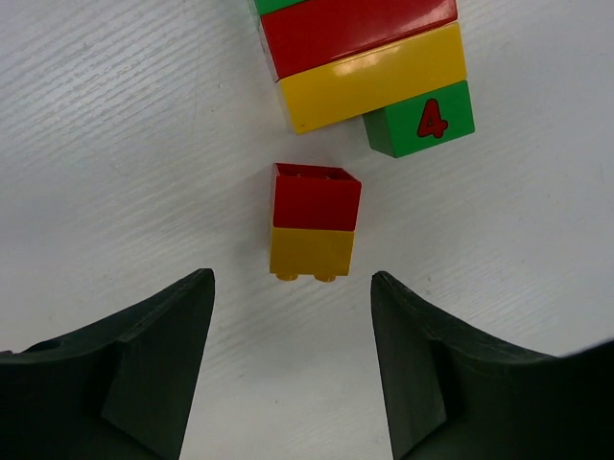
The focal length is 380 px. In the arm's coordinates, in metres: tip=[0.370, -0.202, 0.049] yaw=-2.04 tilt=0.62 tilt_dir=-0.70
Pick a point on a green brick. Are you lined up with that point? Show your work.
Green brick: pixel (393, 126)
Going straight down, the gripper lands at: (289, 278)
Error right in the picture ~ 0.037 m
Error up in the picture ~ 0.058 m
Picture right, in the arm's axes = (cos(yaw), sin(yaw)) = (cos(-2.04), sin(-2.04)) = (-0.452, -0.892)
Picture up, in the arm's axes = (-sin(yaw), cos(yaw)) = (0.892, -0.452)
Move = error right * picture right + error up * picture up = 0.037 * (-0.452, -0.892) + 0.058 * (0.892, -0.452) = (0.035, -0.059) m
Target = tip + move = (0.370, -0.202) + (0.035, -0.059) = (0.405, -0.261) m
Length of the move = sqrt(0.035**2 + (-0.059)**2) = 0.069 m
Lined up (within 0.02 m)? 0.069 >= 0.02, so no
